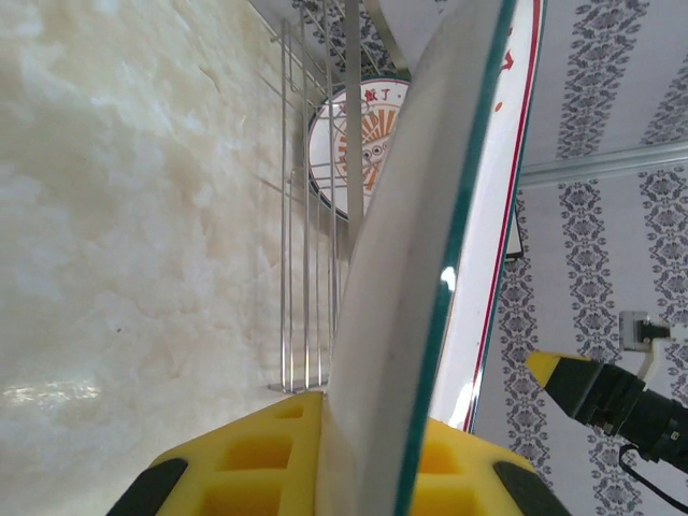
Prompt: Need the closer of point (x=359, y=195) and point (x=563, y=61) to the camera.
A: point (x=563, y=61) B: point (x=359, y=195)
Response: B

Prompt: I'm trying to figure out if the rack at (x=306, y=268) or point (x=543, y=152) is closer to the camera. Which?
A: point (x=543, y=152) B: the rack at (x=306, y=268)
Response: B

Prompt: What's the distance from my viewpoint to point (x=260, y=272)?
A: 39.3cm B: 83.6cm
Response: A

